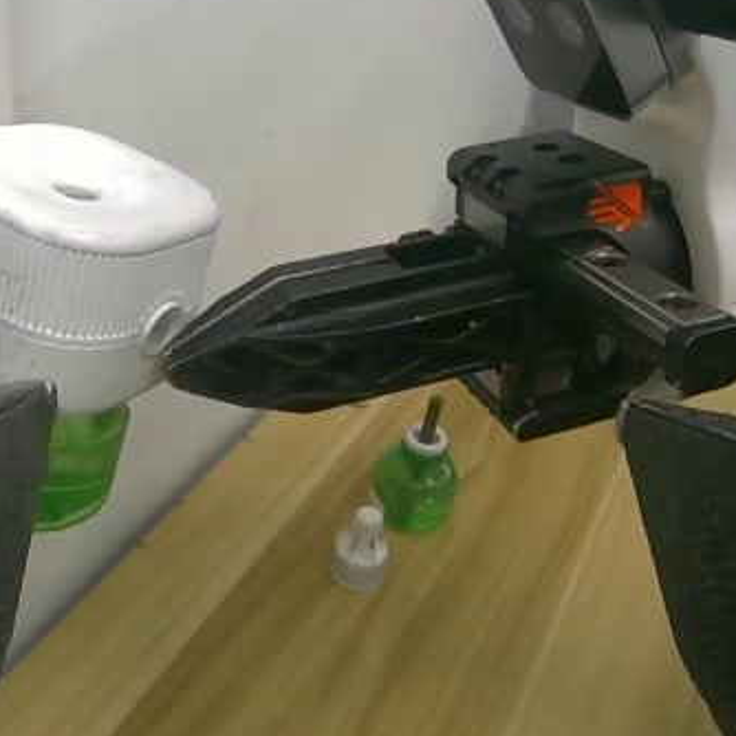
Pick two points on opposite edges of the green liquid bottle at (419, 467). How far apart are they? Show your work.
Real span ≈ 3.7 cm
Endpoints: (376, 477), (451, 460)
Apparent span = √((451 - 376)² + (477 - 460)²) = 77 px
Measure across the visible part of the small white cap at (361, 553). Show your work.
Real span ≈ 3.7 cm
Endpoints: (361, 507), (361, 591)
Apparent span = 591 - 507 = 84 px
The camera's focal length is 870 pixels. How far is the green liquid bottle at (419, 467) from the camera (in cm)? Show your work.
Distance = focal length · real span / apparent span = 870 · 3.7 / 77 = 41.8 cm
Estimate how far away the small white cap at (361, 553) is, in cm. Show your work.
Distance = focal length · real span / apparent span = 870 · 3.7 / 84 = 38.3 cm
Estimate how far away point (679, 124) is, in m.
0.179
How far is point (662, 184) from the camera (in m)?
0.187
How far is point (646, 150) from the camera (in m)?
0.189
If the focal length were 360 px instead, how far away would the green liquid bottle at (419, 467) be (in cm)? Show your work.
Distance = focal length · real span / apparent span = 360 · 3.7 / 77 = 17.3 cm
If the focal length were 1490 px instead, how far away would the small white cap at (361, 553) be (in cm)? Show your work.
Distance = focal length · real span / apparent span = 1490 · 3.7 / 84 = 65.6 cm
